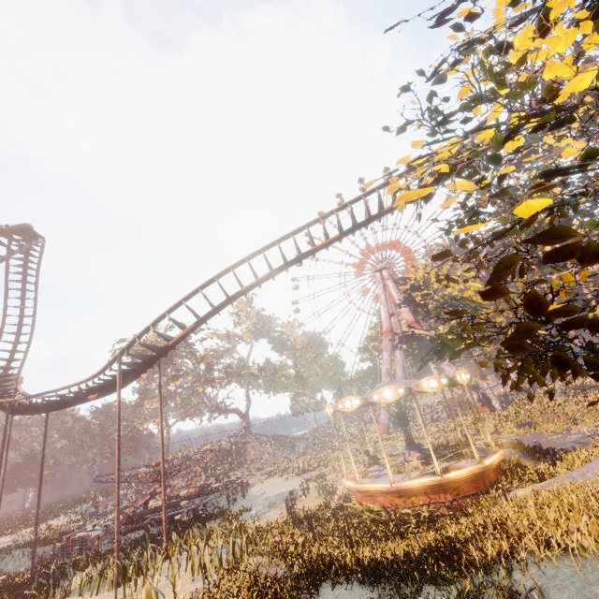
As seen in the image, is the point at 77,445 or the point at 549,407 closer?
the point at 549,407

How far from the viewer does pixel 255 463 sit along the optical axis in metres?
50.0

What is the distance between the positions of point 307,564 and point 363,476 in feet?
24.6

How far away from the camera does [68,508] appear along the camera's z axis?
124ft

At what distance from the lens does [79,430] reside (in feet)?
224

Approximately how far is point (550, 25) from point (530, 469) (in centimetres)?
1636

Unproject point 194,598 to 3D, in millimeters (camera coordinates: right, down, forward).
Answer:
(-2983, 8471, 8484)

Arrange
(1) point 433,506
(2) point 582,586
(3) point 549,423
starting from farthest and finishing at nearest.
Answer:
(3) point 549,423 > (1) point 433,506 > (2) point 582,586

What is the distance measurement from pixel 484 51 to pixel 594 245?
1577 mm

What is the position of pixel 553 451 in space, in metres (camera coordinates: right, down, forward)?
(12.83, 7.68, 15.12)

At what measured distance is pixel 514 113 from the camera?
129 inches

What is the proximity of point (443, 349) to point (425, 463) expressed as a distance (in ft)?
46.7

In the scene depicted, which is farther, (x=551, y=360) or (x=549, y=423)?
(x=549, y=423)

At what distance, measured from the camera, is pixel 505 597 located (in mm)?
4508

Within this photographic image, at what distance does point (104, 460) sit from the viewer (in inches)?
2721

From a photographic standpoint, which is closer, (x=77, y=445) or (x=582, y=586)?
(x=582, y=586)

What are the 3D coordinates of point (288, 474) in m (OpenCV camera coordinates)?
(-1.09, 17.70, 30.20)

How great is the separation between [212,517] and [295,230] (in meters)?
20.5

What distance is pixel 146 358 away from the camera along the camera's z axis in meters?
15.4

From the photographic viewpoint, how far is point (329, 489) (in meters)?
20.4

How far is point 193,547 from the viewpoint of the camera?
35.7ft

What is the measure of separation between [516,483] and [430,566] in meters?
8.12

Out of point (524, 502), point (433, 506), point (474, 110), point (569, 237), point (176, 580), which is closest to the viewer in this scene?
point (569, 237)
